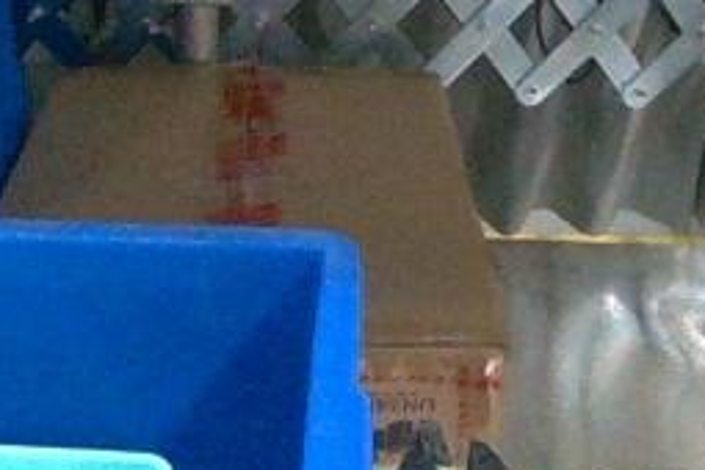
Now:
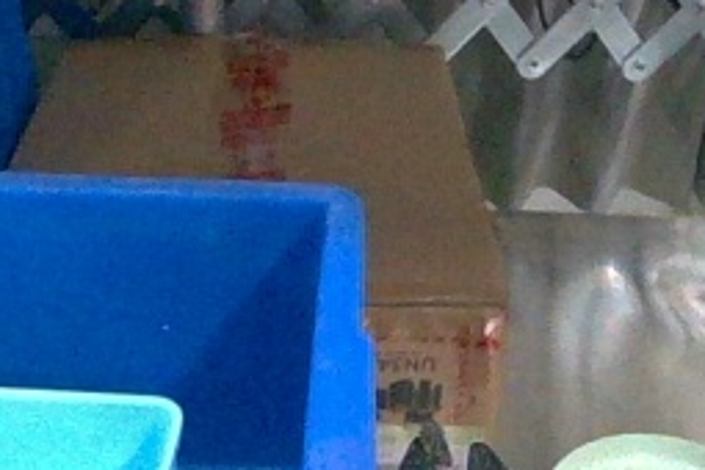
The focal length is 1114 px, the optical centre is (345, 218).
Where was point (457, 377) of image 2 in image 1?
[457, 417]
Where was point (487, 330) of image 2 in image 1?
[487, 370]
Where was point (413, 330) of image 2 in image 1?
[411, 370]
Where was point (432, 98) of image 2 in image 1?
[430, 127]
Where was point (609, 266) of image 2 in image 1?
[609, 296]
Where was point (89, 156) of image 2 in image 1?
[82, 189]
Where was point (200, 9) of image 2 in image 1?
[195, 37]
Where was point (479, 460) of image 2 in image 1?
on the gripper
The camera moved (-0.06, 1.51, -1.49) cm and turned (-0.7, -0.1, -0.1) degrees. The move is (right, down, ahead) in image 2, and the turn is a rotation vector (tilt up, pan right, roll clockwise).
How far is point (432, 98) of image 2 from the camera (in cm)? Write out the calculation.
In image 1: (430, 127)
Lens distortion: small
Corrected for the turn = (430, 127) rotated by (0.7, 0.1, 0.1) degrees = (432, 113)
Disparity in y = 113 - 98 = 15 px
Pixels from centre = 113 - 218 = -105 px
Depth = (focal length * move down - pixels from centre * move ahead) / disparity = (1114 * 1.51 - (-105) * (-1.49)) / 15 = (1682.14 - 156.45) / 15 = 1525.69 / 15 = 101.7 cm
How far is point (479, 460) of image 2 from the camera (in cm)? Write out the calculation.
In image 1: it moves with the camera, so can't triangulate
Depth by eye: about 9.8 cm
